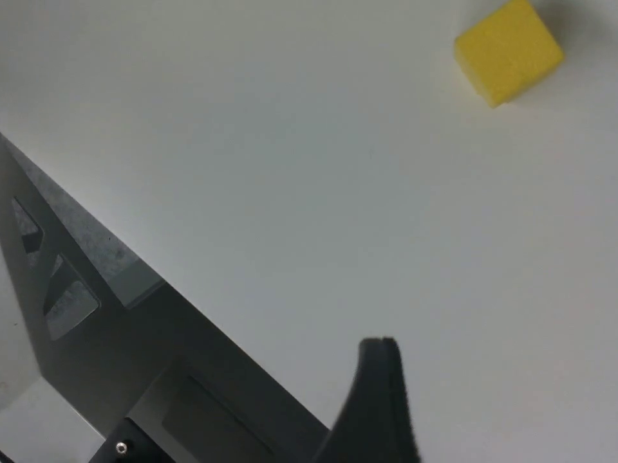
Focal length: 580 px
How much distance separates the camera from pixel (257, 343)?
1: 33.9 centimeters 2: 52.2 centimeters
1
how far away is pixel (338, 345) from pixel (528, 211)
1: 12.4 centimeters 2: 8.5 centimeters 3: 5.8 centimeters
1
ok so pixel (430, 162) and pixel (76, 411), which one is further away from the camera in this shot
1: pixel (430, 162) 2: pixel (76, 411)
2
